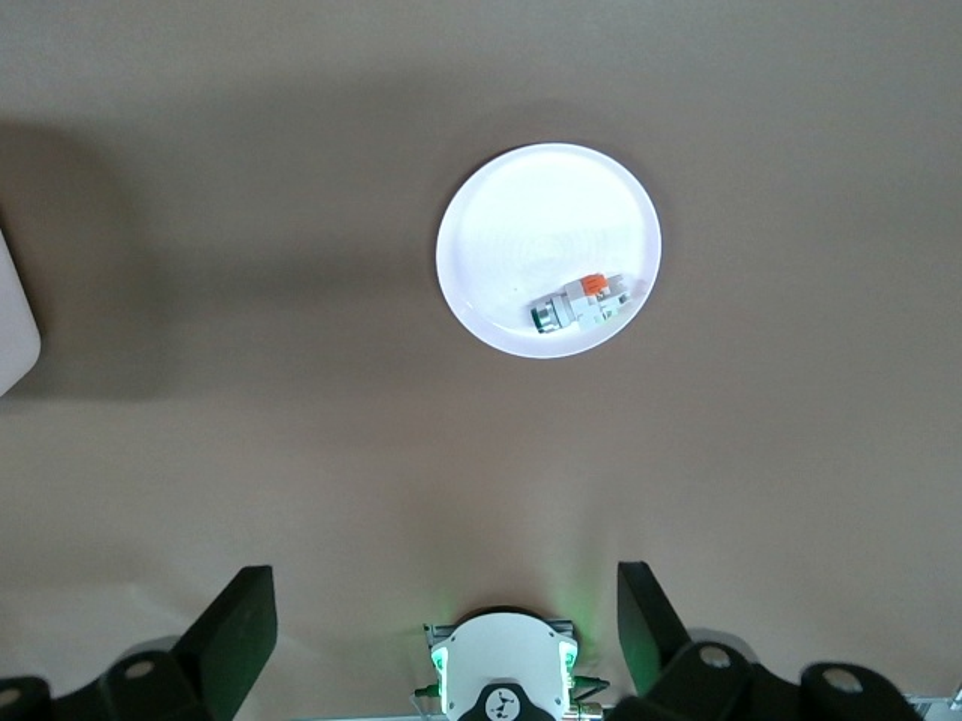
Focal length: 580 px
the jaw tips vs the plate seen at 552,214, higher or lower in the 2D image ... Lower.
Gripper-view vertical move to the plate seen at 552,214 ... Up.
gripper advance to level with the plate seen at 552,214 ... 33.0 centimeters.
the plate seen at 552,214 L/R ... Right.
